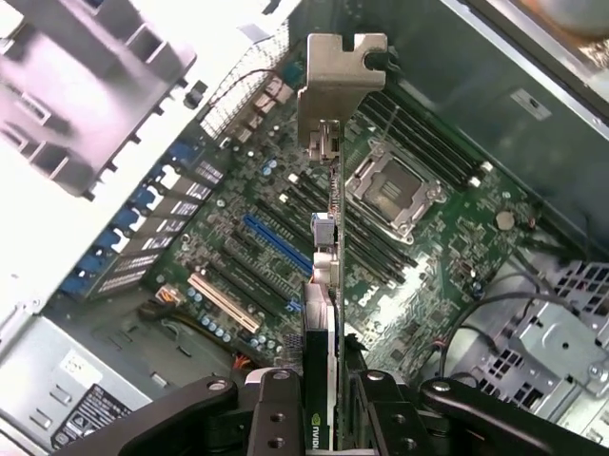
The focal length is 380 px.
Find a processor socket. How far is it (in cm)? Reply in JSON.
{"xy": [394, 195], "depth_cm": 39.0}
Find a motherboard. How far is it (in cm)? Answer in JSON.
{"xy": [432, 233], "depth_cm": 39.3}
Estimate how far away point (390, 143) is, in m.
0.390
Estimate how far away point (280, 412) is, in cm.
8.6
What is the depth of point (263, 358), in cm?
38.4
